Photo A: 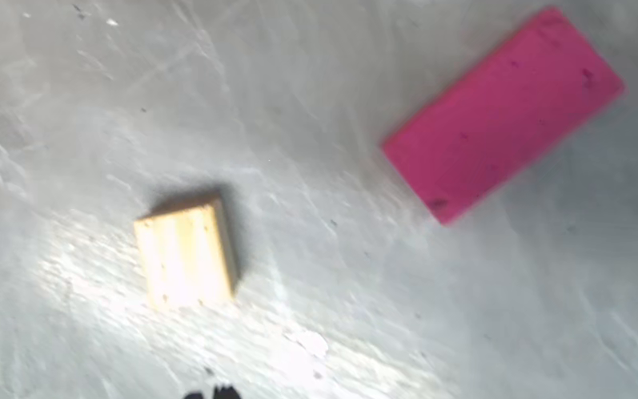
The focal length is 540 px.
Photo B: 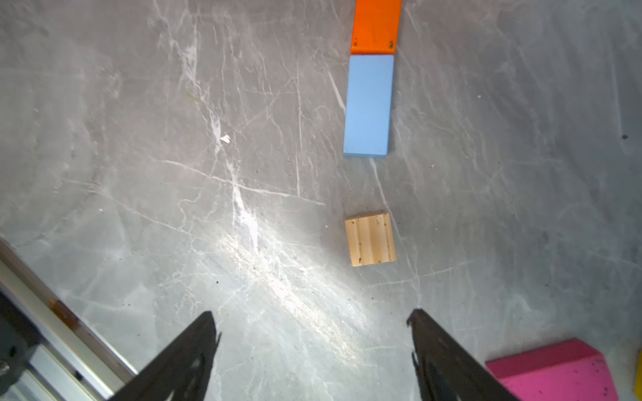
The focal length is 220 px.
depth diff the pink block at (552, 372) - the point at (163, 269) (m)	-0.05
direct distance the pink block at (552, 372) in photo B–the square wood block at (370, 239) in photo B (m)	0.13
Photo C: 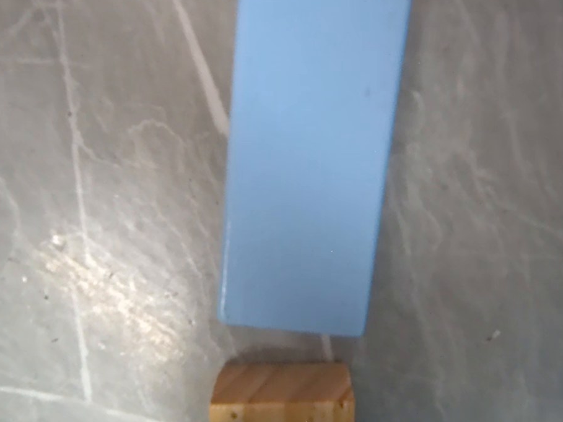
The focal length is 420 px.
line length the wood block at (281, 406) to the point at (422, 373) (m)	0.04
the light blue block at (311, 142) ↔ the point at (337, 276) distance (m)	0.02
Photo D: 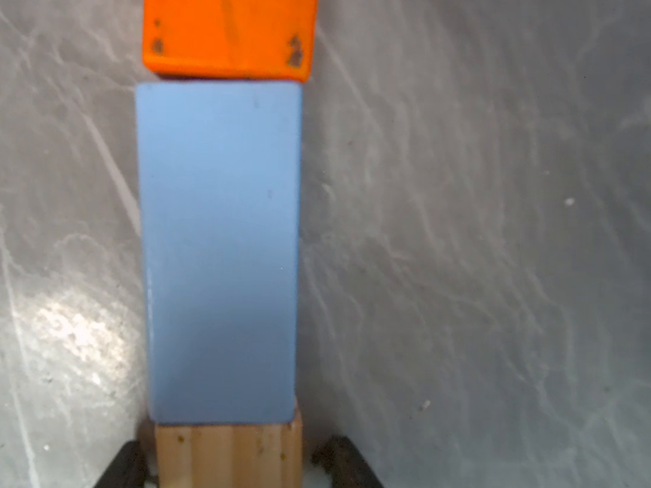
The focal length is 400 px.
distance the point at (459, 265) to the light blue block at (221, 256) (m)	0.05
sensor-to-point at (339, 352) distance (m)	0.10
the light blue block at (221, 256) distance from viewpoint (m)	0.07
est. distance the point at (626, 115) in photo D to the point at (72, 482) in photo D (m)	0.15
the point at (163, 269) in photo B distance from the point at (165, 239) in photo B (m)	0.02
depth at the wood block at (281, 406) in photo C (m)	0.08
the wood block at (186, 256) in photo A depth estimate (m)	0.18
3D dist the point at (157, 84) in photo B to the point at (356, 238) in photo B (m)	0.19
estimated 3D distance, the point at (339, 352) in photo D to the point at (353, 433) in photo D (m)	0.02
